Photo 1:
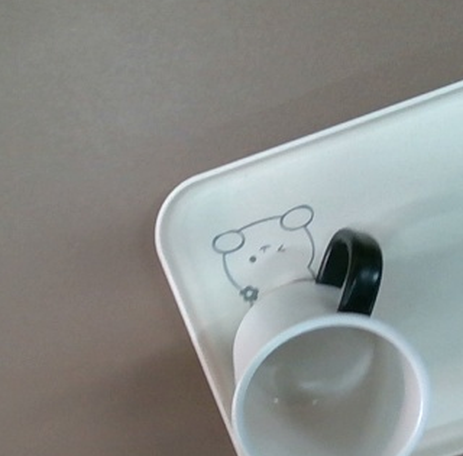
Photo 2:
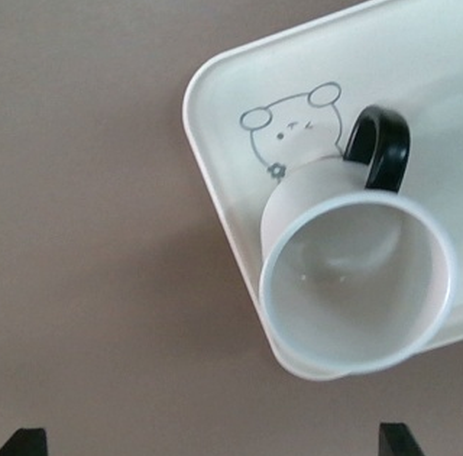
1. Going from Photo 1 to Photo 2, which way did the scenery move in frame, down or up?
up
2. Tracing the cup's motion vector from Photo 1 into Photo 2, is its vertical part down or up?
up
